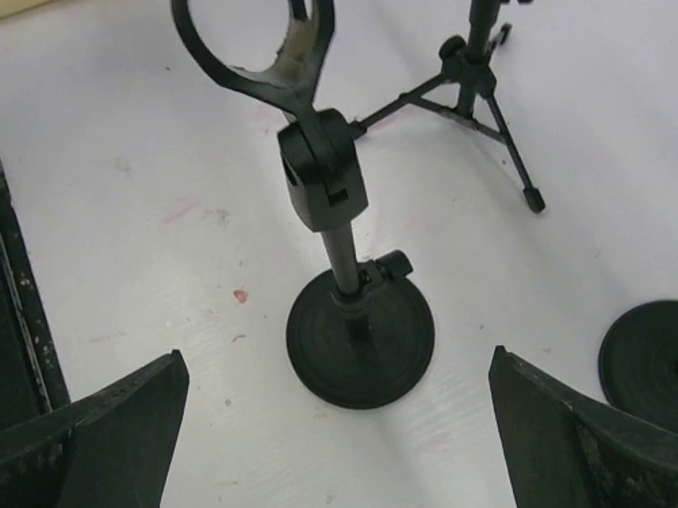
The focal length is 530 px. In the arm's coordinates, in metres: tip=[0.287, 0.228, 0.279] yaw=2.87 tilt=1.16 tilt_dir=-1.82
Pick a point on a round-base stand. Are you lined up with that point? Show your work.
Round-base stand: at (359, 337)
Spot straight below the gripper: (371, 420)
Gap right in the image ≈ -0.008 m
Gap up in the image ≈ 0.061 m
Image right, in the arm's axes = (cos(yaw), sin(yaw)) = (cos(2.87), sin(2.87)) = (-0.963, 0.268)
Image up, in the arm's axes = (-sin(yaw), cos(yaw)) = (-0.268, -0.963)
Move = gap right * image right + gap up * image up = -0.008 * (-0.963, 0.268) + 0.061 * (-0.268, -0.963) = (-0.009, -0.061) m
New position = tip + move = (0.287, 0.228) + (-0.009, -0.061) = (0.278, 0.167) m
Length of the move = sqrt((-0.009)^2 + (-0.061)^2) = 0.062 m
Lined up (within 0.02 m)? 0.062 >= 0.02, so no
